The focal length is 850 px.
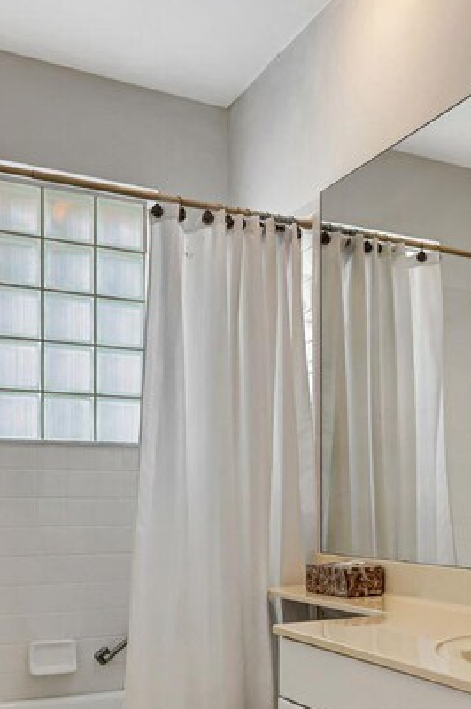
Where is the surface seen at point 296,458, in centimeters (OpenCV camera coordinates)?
(18, 31, 248)

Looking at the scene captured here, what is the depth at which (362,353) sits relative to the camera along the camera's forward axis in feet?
8.08

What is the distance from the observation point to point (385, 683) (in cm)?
138

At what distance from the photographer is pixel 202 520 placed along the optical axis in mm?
2388

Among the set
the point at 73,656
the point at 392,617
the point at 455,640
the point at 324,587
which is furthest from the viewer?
the point at 73,656

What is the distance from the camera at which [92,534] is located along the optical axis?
3085 mm

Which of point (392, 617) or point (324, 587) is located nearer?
point (392, 617)

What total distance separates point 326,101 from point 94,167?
95cm

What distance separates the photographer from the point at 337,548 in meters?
2.45

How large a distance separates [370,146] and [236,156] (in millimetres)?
1031

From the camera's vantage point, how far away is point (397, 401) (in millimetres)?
2301

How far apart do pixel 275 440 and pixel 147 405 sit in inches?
15.0

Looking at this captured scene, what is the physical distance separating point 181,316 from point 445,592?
1.07 meters

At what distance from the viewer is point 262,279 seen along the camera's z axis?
8.39 feet

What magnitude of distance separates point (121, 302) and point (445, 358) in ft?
5.07

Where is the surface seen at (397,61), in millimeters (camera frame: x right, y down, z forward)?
(434, -745, 2374)

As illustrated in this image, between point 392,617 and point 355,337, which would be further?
point 355,337

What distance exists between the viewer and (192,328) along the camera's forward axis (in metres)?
2.49

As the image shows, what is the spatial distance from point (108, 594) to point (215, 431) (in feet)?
3.26

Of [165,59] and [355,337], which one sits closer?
[355,337]

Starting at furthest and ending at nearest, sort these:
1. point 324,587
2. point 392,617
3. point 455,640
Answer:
point 324,587, point 392,617, point 455,640

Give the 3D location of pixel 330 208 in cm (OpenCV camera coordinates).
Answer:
(29, -42, 264)

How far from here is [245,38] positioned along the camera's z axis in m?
3.01
